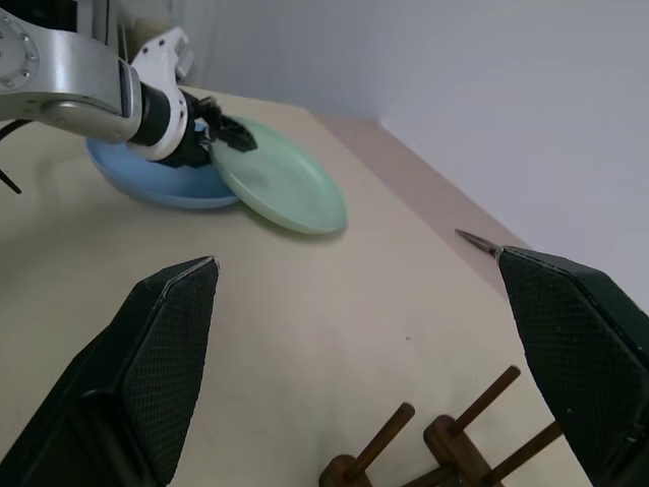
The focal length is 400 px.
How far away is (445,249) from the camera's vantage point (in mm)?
554

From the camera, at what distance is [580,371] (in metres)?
0.072

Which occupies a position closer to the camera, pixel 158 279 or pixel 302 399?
pixel 158 279

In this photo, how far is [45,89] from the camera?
0.233 meters

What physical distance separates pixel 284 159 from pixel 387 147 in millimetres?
318

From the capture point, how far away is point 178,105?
1.087 feet

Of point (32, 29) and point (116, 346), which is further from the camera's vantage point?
point (32, 29)

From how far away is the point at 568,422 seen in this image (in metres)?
0.075

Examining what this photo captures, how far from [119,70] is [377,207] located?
0.378 meters

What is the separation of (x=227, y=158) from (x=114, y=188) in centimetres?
12.8

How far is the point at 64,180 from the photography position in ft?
1.218

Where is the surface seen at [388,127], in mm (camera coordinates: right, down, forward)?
(140, -257, 890)

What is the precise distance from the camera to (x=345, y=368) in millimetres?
324

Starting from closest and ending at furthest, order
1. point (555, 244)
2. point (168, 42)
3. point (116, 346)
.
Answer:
point (116, 346), point (168, 42), point (555, 244)

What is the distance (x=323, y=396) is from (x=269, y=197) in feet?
0.803

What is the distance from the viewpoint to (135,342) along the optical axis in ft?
0.203

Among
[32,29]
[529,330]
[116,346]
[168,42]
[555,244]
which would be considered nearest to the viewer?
[116,346]

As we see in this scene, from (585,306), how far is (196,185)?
1.356ft

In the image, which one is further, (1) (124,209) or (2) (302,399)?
(1) (124,209)

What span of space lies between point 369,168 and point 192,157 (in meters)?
0.371

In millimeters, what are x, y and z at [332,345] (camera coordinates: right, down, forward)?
(6, 86, 339)

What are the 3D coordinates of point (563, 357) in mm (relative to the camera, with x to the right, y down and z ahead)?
(45, 22, 76)

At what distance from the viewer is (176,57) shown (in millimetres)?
356
